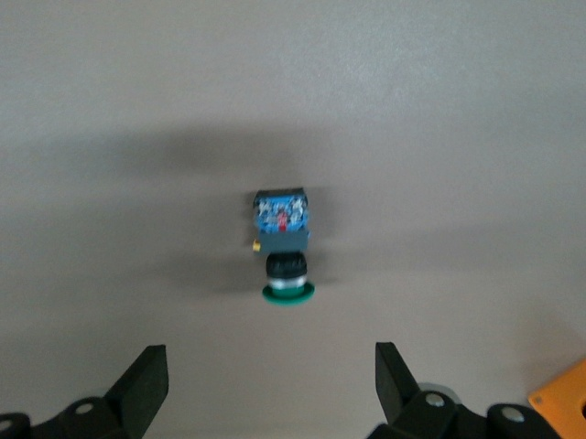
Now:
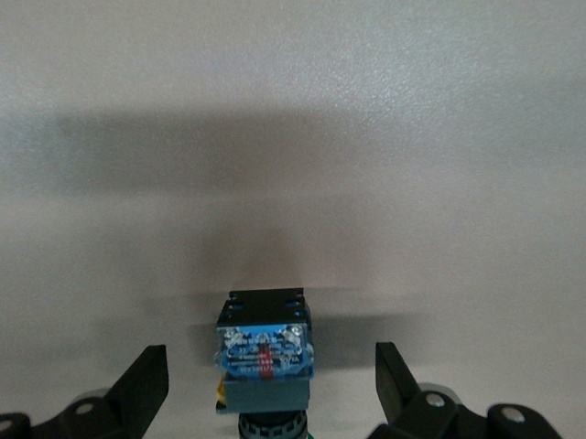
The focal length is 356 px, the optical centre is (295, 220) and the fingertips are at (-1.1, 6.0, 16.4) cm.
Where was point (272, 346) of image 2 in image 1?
[285, 211]
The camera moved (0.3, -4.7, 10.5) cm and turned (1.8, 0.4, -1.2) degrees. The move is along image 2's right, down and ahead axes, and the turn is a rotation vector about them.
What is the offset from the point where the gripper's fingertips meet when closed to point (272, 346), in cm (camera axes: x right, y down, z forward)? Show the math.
In image 1: (285, 211)
Lens distortion: small
With the camera's turn undone = (285, 211) rotated by (-1.8, -0.4, 1.2) degrees = (283, 222)
Parallax in y = 222 - 346 = -124 px
Pixels from centre = 222 - 220 = 2 px
Depth = (focal length * move down - pixels from centre * move ahead) / parallax = (356 * (-4.7) - 2 * 10.5) / (-124) = (-1673.2 - 21) / (-124) = -1694.2 / (-124) = 13.7 cm
Right of the camera = (x - centre x) * depth / focal length = (272 - 295) * 13.7 / 356 = -0.9 cm
Down from the camera = (y - centre y) * depth / focal length = (346 - 220) * 13.7 / 356 = 4.8 cm
Offset = (right, down, depth) - fingertips = (-0.9, 4.8, 13.7) - (-1.1, 6.0, 16.4) = (0.2, -1.2, -2.7) cm
If I closed now, would that point be between the fingertips? maybe
